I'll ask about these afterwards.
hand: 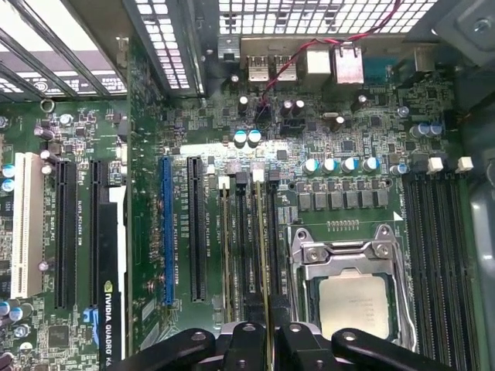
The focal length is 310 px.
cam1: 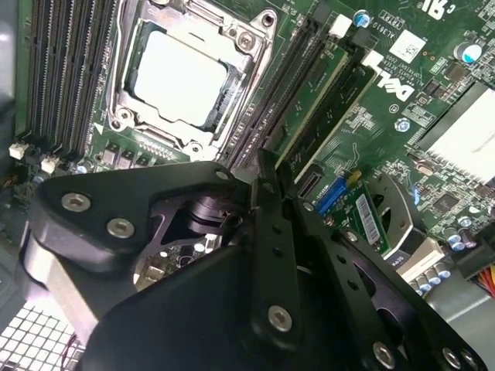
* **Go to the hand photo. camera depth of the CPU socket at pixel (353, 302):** 19 centimetres.
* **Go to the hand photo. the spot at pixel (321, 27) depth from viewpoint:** 17 centimetres.
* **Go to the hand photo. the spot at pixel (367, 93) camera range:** 21 centimetres.
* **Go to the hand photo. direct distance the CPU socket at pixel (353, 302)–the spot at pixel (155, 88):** 18 centimetres.
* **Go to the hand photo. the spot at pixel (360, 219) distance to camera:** 20 centimetres.
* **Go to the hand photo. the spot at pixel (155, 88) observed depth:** 18 centimetres.
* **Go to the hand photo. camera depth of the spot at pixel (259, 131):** 21 centimetres.
